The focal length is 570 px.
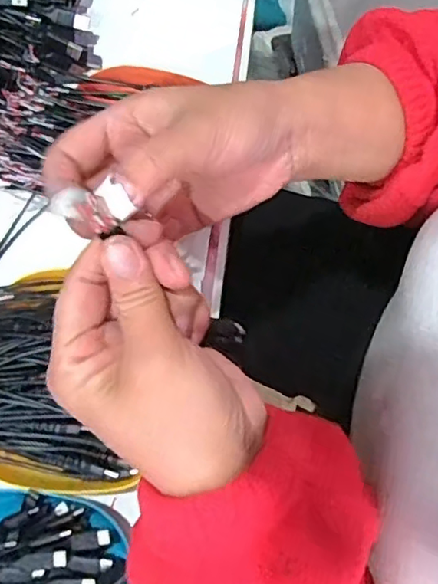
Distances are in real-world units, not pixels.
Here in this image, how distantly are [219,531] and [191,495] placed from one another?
16mm

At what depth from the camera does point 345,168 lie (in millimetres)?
315

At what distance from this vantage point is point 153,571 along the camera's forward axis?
0.24 meters

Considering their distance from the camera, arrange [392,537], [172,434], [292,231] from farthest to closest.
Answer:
[292,231] > [392,537] > [172,434]

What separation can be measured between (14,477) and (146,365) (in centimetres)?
18.8

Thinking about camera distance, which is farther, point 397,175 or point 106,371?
point 397,175

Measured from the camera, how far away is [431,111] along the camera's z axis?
0.30m

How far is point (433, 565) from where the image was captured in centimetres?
24.5

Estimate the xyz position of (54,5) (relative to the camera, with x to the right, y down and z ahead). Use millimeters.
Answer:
(-141, -244, 441)

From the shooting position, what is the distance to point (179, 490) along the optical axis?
0.24 meters

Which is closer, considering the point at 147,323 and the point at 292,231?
the point at 147,323

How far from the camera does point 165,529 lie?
0.24 meters

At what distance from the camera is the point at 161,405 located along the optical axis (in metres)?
0.23

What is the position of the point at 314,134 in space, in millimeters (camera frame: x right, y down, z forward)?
(49, -82, 284)

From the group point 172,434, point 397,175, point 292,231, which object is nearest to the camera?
point 172,434

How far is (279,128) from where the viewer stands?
0.27 meters

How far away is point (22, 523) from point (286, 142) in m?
0.28

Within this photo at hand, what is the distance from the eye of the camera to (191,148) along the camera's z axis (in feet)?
0.77

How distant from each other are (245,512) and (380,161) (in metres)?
0.20

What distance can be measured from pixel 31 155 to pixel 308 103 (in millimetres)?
213

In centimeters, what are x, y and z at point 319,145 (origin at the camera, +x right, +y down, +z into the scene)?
(5.3, -7.8, 29.1)

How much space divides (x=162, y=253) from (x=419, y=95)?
0.17 meters
